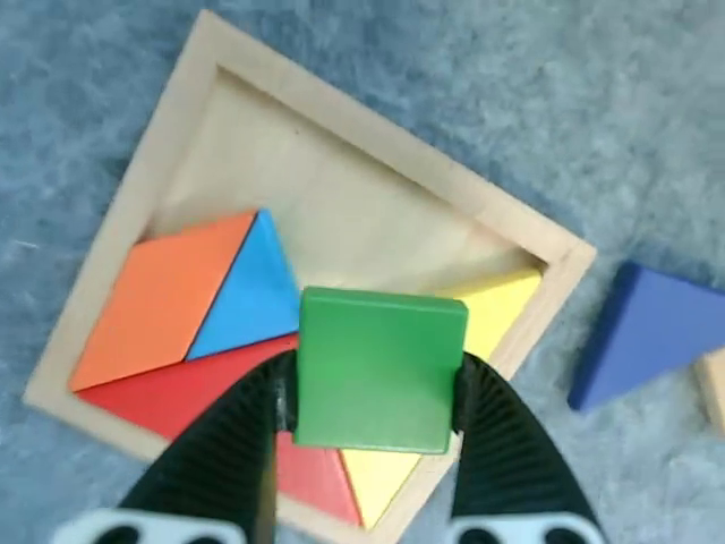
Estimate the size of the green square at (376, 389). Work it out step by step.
True span ≈ 3.5 cm
Endpoints: (372, 448), (385, 293)
Span in the image = √((385 - 372)² + (448 - 293)²) = 156 px
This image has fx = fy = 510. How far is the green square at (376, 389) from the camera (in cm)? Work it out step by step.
Depth = focal length · true span / span in the image = 510 · 3.5 / 156 = 11.4 cm
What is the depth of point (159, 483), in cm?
8.0
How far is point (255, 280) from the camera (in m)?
0.141
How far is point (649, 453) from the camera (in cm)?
17.2
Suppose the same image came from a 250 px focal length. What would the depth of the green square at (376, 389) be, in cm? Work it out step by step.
Depth = focal length · true span / span in the image = 250 · 3.5 / 156 = 5.6 cm
